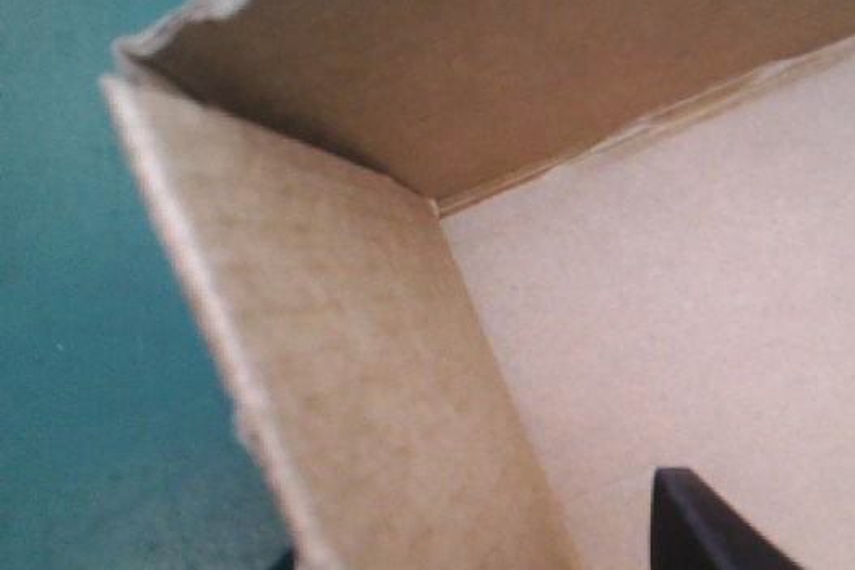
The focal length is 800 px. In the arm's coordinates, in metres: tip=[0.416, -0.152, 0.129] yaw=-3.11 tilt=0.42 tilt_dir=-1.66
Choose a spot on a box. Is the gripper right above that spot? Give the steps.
Box: at (524, 241)
Going straight down, the gripper lands at: (507, 479)
Gap right in the picture ≈ 0.006 m
Gap up in the picture ≈ 0.053 m
Picture right, in the arm's axes = (cos(yaw), sin(yaw)) = (cos(-3.11), sin(-3.11)) = (-1.000, -0.032)
Picture up, in the arm's axes = (-sin(yaw), cos(yaw)) = (0.032, -1.000)
Move = gap right * picture right + gap up * picture up = 0.006 * (-1.000, -0.032) + 0.053 * (0.032, -1.000) = (-0.004, -0.053) m
Target = tip + move = (0.416, -0.152) + (-0.004, -0.053) = (0.412, -0.205) m
Distance to move = sqrt((-0.004)^2 + (-0.053)^2) = 0.053 m
Lined up (within 0.02 m)? 0.053 >= 0.02, so no
